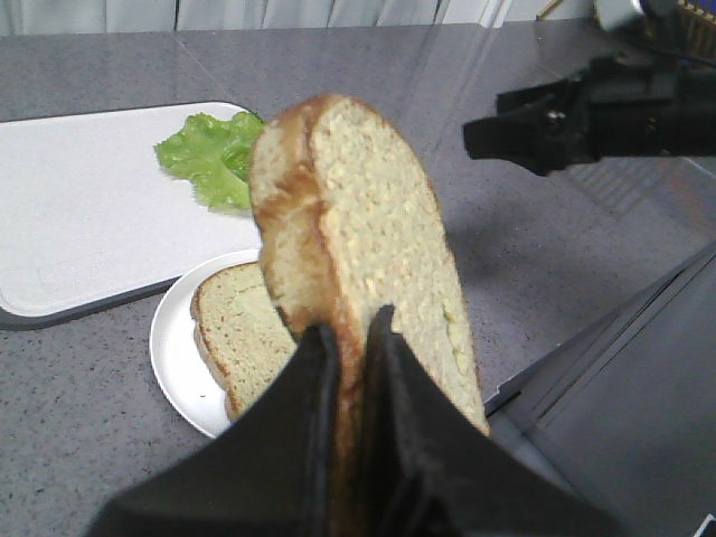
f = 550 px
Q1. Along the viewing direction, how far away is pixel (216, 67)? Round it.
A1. 0.72 metres.

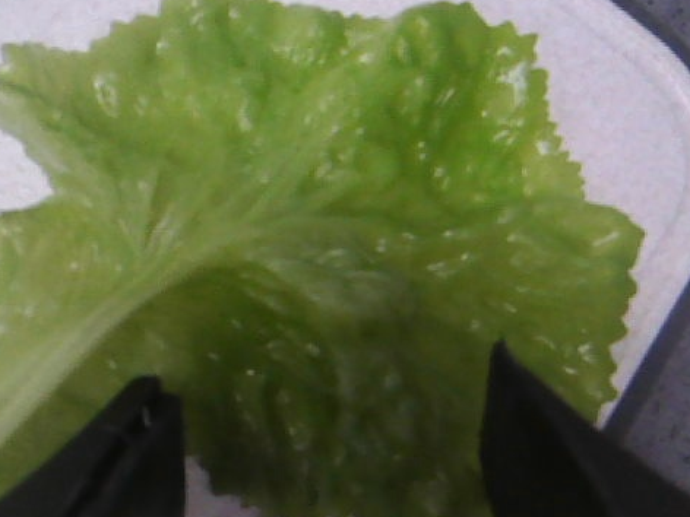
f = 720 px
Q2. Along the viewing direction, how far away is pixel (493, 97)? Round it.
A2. 0.15 metres.

